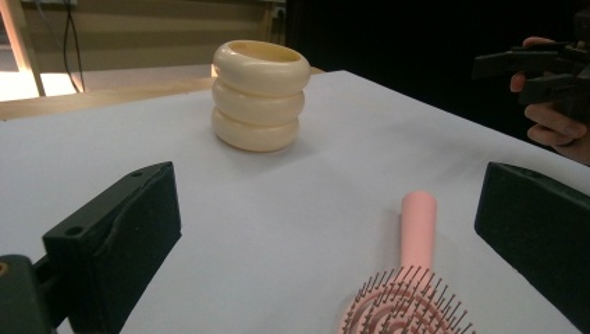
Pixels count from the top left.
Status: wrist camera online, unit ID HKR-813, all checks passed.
Q1. What is the depth value of the pink hairbrush at x=413, y=279?
A1. 0.197 m.

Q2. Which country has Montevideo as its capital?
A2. Uruguay

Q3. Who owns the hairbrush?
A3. I can't tell from the photo who owns it.

Q4. Across, is the cream ribbed cup at x=260, y=95 bigger than 0.2 m?
A4. No.

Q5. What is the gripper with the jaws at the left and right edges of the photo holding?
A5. It isn't holding anything; its dark jaws are open.

Q6. Estimate the camera's range to the cream ribbed cup at x=260, y=95.
A6. 0.297 m.

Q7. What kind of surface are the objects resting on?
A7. They are resting on a flat white tabletop.

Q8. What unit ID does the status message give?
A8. The unit ID is HKR-813.

